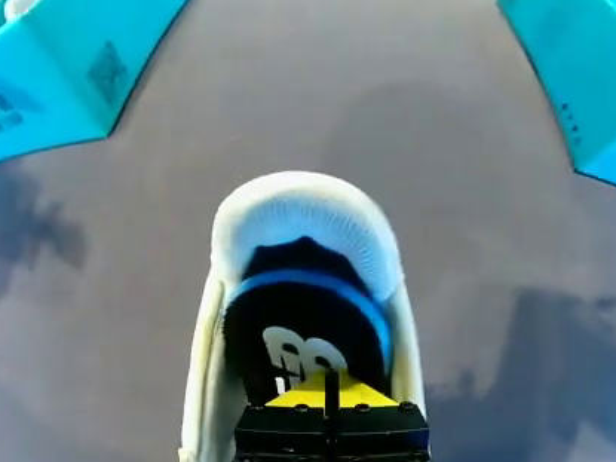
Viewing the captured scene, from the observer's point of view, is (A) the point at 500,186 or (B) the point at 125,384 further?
(A) the point at 500,186

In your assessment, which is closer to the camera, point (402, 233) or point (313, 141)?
point (402, 233)

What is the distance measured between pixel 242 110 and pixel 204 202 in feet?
0.256

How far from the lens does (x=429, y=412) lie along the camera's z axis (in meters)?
0.150

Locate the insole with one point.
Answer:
[300, 330]

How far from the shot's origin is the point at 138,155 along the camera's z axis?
21.1 centimetres

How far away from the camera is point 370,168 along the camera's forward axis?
202 millimetres

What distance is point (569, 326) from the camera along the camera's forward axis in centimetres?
16.2

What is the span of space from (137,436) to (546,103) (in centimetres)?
45.0

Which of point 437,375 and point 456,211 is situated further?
point 456,211

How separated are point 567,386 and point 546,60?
0.316 metres

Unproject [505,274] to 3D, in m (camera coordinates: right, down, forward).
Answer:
(0.131, 0.027, 0.177)

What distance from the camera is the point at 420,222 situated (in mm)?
189

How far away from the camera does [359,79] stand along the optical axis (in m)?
0.230

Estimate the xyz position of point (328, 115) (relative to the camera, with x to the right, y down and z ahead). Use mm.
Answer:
(14, -85, 217)

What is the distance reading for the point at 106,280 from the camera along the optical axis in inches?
7.11

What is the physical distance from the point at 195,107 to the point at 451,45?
24.9cm

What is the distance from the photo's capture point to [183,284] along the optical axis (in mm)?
179
